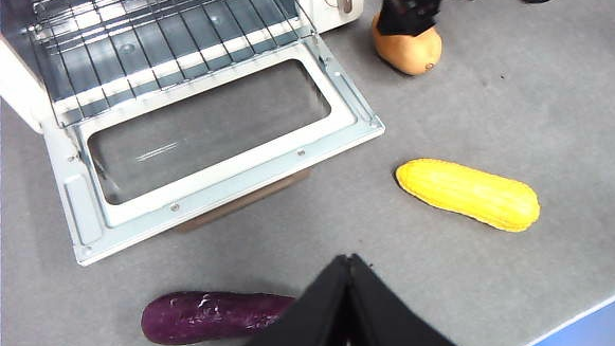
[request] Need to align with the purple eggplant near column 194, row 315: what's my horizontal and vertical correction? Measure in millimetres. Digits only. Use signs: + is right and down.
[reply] (-123, 171)
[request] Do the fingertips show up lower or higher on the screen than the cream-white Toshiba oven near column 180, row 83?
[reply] lower
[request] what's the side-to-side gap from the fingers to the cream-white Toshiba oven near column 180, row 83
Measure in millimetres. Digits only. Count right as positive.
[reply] -174
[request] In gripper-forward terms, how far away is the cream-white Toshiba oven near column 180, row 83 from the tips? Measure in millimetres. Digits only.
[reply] 397
